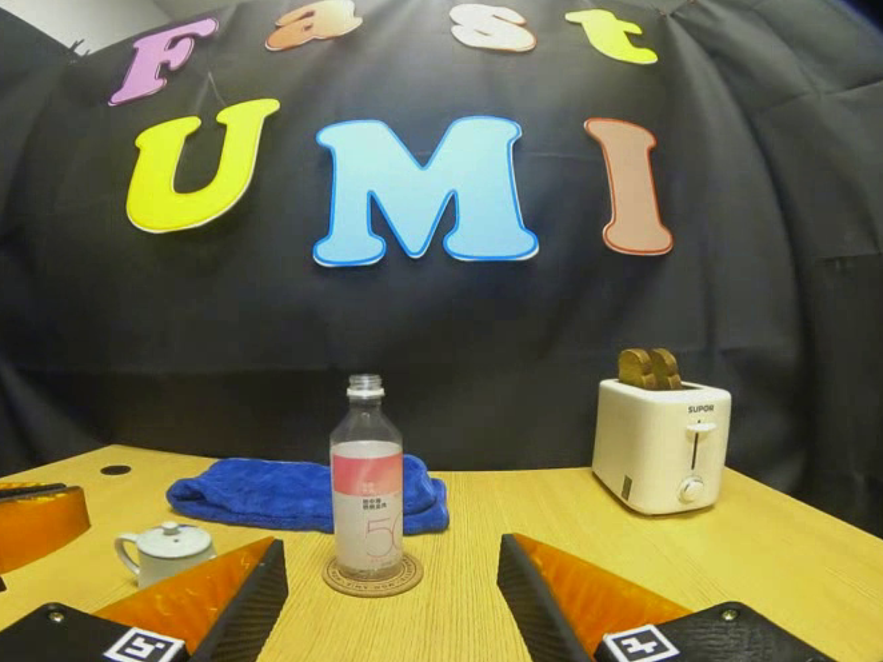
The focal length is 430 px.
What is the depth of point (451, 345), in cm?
62.4
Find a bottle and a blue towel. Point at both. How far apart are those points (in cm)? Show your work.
Bottle: pixel (367, 463), depth: about 29.8 cm
Blue towel: pixel (266, 494), depth: about 45.3 cm
Difference in the image plane: about 15.1 cm
Depth difference = 45.3 - 29.8 = 15.5 cm
Straight-line distance = sqrt(difference in the image plane^2 + depth difference^2) = sqrt(15.1^2 + 15.5^2) = 21.6 cm
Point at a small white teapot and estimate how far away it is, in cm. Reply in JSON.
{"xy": [178, 547], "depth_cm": 24.3}
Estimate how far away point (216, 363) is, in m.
0.675
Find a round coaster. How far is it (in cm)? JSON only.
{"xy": [362, 587], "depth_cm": 29.7}
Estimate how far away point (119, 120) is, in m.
0.687
